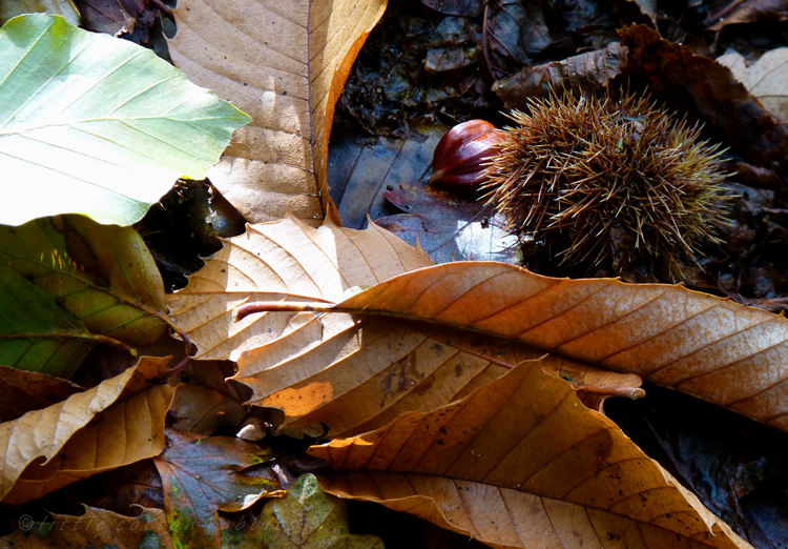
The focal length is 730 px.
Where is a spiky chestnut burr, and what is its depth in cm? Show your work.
Location: (608, 182)
Endpoints: (489, 159), (724, 205)
Apparent span = sqrt((724 - 489)^2 + (205 - 159)^2) = 239 px
Physical span: about 5.7 cm
Depth = focal length * physical span / apparent span = 730 * 5.7 / 239 = 17.4 cm
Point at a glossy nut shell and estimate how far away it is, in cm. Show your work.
Location: (464, 156)
Endpoints: (442, 187), (488, 122)
Apparent span = sqrt((488 - 442)^2 + (187 - 122)^2) = 80 px
Physical span: about 2.1 cm
Depth = focal length * physical span / apparent span = 730 * 2.1 / 80 = 19.2 cm
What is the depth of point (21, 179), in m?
0.129
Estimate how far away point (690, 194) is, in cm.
17.6
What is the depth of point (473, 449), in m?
0.139
